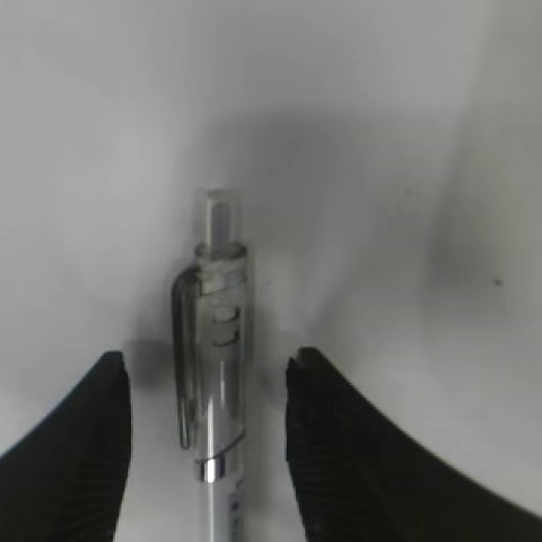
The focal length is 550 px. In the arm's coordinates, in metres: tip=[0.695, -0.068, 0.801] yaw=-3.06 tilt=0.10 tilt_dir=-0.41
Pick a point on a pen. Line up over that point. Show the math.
Pen: at (211, 322)
Spot straight below the gripper: (204, 366)
Gap right in the image ≈ 0.001 m
Gap up in the image ≈ 0.013 m
Image right, in the arm's axes = (cos(yaw), sin(yaw)) = (cos(-3.06), sin(-3.06)) = (-0.997, -0.082)
Image up, in the arm's axes = (-sin(yaw), cos(yaw)) = (0.082, -0.997)
Move = gap right × image right + gap up × image up = 0.001 × (-0.997, -0.082) + 0.013 × (0.082, -0.997) = (0.000, -0.013) m
Goal = tip + move = (0.695, -0.068) + (0.000, -0.013) = (0.695, -0.081) m
Length of the move = √(0.000² + (-0.013)²) = 0.013 m
Lined up before the move (within 0.02 m)? 0.013 < 0.02, so yes
